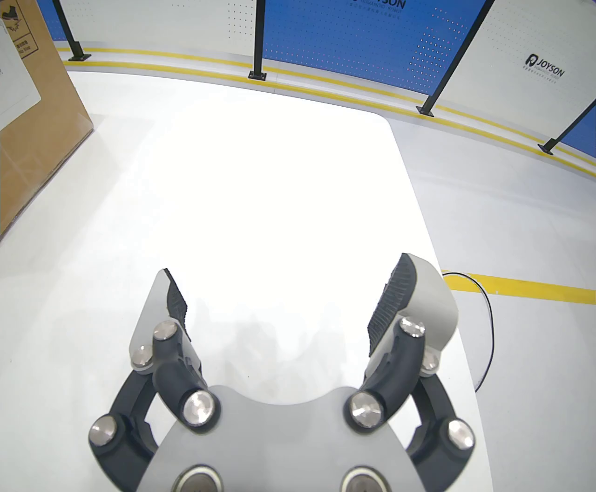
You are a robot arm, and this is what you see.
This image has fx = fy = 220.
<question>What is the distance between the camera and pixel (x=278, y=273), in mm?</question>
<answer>217 mm</answer>
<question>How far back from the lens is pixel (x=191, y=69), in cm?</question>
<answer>171.9 cm</answer>
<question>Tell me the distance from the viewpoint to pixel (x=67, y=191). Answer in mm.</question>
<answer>234 mm</answer>
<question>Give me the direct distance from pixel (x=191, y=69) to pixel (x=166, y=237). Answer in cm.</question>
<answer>215.9 cm</answer>
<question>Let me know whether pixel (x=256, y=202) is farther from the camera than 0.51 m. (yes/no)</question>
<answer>no</answer>
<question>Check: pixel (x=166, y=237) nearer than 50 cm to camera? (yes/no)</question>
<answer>yes</answer>
